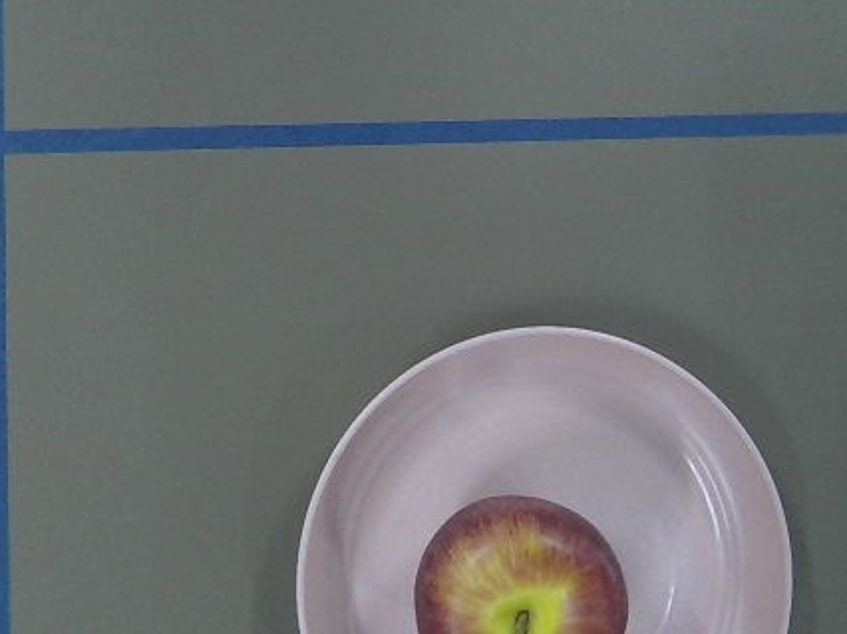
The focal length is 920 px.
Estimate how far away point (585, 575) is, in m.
0.326
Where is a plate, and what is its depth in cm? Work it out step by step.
Pixel: (575, 418)
Endpoints: (299, 563), (790, 563)
Apparent size = 790 - 299 = 491 px
Real size ≈ 20.3 cm
Depth = focal length * real size / apparent size = 920 * 20.3 / 491 = 38.0 cm
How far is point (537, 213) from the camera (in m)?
0.412
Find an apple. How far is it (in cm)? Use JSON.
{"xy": [521, 611], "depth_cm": 32.4}
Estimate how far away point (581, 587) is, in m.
0.325
